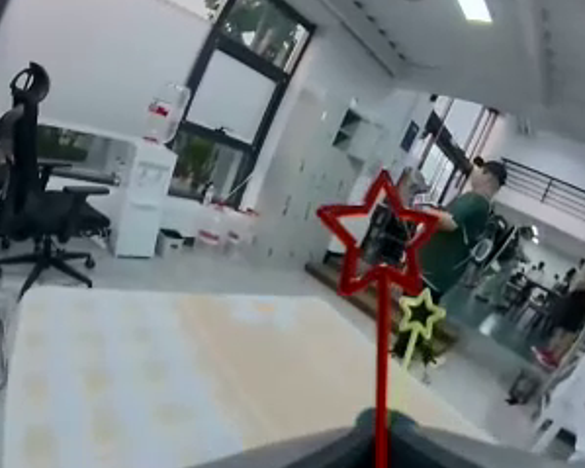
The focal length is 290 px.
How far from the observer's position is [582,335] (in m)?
1.64

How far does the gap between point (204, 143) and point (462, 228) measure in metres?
2.55

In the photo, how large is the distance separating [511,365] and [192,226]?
340.5cm

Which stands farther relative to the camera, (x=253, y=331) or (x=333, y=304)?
(x=333, y=304)

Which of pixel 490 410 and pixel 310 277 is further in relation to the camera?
pixel 310 277

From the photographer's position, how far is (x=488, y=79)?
271.6cm

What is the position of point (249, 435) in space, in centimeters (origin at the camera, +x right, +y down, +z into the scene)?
(-6.0, 22.2, 29.3)

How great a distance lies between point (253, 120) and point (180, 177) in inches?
36.94

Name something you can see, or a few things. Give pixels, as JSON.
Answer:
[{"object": "yellow star stick", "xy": [419, 327]}, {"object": "red star stick", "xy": [382, 235]}]

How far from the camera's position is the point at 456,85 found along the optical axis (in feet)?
9.84

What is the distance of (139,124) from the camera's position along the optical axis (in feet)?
8.46

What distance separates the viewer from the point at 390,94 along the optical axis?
12.247ft

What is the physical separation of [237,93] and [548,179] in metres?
4.83

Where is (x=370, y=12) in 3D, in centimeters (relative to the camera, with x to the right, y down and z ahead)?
(69.0, -241.4, 280.1)

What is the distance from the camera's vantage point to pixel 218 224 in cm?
286.1

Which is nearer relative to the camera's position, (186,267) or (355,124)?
(186,267)

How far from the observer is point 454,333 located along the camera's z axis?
257.6 cm

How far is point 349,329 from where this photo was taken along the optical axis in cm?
62.2
